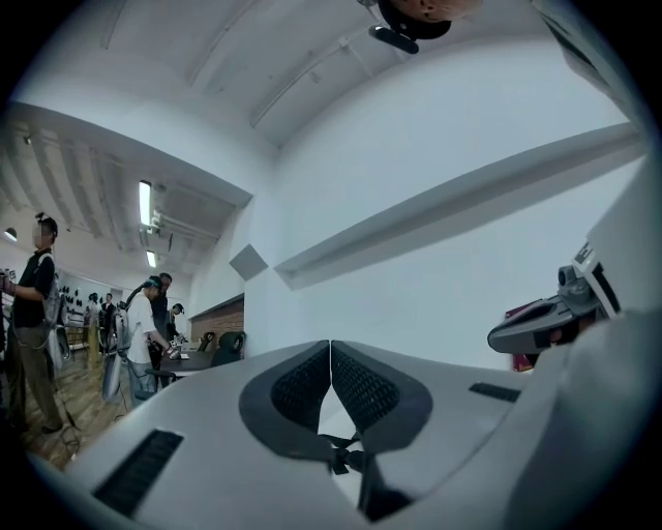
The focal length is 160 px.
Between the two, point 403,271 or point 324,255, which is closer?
point 403,271

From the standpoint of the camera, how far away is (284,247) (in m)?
1.008

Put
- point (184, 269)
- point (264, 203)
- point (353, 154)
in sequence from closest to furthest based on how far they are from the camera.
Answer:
point (353, 154) → point (264, 203) → point (184, 269)

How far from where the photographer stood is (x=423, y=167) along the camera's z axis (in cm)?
55.3

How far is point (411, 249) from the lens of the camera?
672 millimetres

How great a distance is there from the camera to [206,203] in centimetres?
219.3

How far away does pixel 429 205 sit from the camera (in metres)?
0.609

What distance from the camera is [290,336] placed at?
3.096ft

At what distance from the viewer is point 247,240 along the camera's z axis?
0.993m

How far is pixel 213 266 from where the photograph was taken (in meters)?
2.455

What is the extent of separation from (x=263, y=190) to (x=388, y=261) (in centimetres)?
119.8

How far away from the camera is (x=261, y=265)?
104.7 cm

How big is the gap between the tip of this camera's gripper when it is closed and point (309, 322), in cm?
89.3

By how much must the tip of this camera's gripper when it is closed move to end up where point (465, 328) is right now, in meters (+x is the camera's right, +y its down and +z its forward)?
(0.506, 0.188, 0.351)

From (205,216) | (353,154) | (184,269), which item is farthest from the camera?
(184,269)

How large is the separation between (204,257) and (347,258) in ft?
13.599

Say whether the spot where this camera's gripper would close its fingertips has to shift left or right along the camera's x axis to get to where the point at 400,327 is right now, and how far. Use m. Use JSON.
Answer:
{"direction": "right", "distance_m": 0.296}

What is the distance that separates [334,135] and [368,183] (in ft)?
2.404

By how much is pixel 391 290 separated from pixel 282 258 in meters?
0.684

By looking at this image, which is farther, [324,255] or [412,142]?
[324,255]

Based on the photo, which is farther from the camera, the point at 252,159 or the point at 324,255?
the point at 252,159

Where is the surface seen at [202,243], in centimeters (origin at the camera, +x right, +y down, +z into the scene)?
(-296.6, -49.9, 301.7)

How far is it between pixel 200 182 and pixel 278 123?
4.011ft

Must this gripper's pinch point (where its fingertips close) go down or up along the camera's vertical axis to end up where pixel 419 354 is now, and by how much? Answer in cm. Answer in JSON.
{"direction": "down", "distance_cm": 31.2}

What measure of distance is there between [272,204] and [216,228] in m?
2.344

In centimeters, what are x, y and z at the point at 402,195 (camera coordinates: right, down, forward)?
(30.2, -29.4, 58.9)

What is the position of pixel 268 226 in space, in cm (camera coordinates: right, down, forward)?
(-47.6, -30.0, 113.6)
